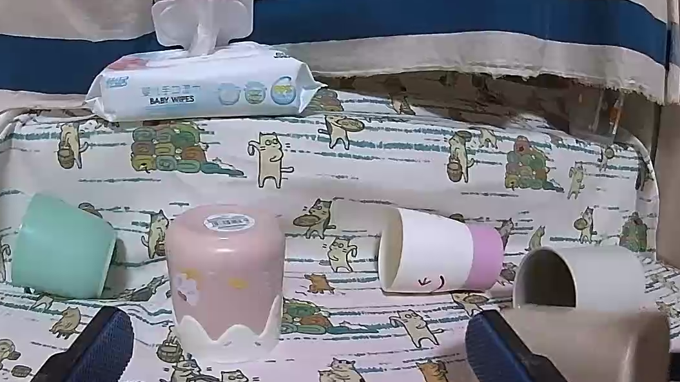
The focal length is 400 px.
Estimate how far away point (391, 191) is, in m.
0.389
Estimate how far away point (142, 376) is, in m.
0.231
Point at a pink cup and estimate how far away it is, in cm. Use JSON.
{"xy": [227, 281], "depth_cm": 24.0}
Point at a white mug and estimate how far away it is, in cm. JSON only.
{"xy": [581, 278], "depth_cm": 23.3}
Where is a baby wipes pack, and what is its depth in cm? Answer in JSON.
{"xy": [202, 88], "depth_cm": 33.9}
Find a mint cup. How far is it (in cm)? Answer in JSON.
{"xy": [60, 246], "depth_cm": 30.1}
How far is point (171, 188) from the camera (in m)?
0.371
